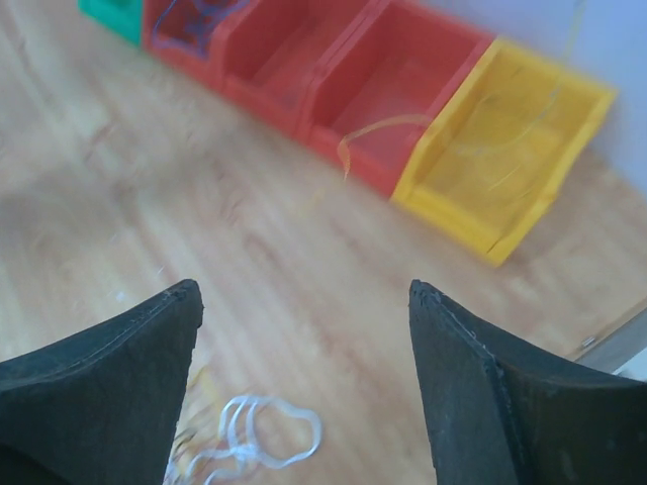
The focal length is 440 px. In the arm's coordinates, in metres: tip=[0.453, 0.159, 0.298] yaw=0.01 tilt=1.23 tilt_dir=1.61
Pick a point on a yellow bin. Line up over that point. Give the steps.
Yellow bin: pixel (509, 135)
Where the gripper would land: (336, 361)
Offset right in the image ≈ 0.188 m
Offset up in the image ≈ 0.230 m
Image right, in the arm's axes = (cos(yaw), sin(yaw)) = (cos(0.01), sin(0.01)) = (1.000, 0.010)
Image up, in the arm's axes = (-sin(yaw), cos(yaw)) = (-0.010, 1.000)
Move = offset right × image right + offset up × image up = 0.188 × (1.000, 0.010) + 0.230 × (-0.010, 1.000) = (0.186, 0.232) m
Goal = tip + move = (0.453, 0.159) + (0.186, 0.232) = (0.639, 0.391) m
Distance to move = √(0.186² + 0.232²) = 0.297 m
Lined up before moving (within 0.02 m)? 0.297 ≥ 0.02, so no
